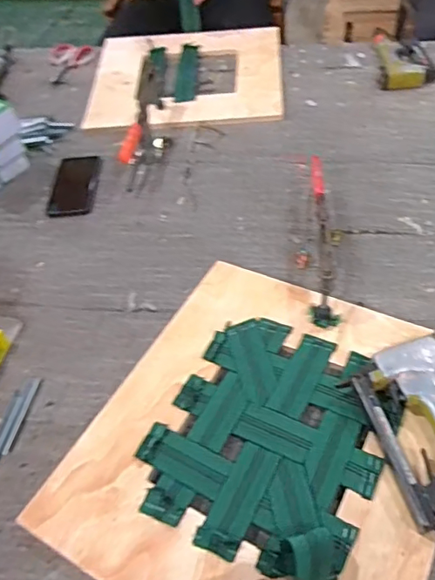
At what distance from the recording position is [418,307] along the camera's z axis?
2.309 ft

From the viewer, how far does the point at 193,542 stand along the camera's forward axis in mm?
550

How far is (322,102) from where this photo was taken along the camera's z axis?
107.4 cm

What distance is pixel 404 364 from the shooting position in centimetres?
59.8

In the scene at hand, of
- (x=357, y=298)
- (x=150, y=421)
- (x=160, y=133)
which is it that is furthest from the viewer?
(x=160, y=133)

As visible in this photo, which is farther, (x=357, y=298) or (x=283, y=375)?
(x=357, y=298)

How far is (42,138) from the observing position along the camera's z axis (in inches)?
41.59

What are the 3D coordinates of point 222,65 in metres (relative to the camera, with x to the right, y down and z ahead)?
(0.014, -0.536, 1.216)

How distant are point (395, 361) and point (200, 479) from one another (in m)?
0.262

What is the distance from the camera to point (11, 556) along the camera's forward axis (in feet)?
1.932

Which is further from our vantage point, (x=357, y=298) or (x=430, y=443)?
(x=357, y=298)

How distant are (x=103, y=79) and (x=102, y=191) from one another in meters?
0.381

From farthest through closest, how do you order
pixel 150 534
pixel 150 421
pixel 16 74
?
pixel 16 74
pixel 150 421
pixel 150 534

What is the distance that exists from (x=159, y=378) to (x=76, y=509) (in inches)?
6.70

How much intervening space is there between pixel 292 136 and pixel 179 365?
0.553 meters

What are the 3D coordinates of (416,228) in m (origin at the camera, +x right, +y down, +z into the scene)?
(0.323, -0.100, 0.807)

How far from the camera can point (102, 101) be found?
3.786 feet

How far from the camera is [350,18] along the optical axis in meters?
1.963

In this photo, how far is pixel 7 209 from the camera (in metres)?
0.970

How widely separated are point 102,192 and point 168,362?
41.5cm

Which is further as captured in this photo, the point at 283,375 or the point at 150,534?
the point at 283,375

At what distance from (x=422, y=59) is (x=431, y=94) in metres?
0.136

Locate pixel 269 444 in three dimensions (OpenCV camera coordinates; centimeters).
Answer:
(6.2, 17.8, 60.4)
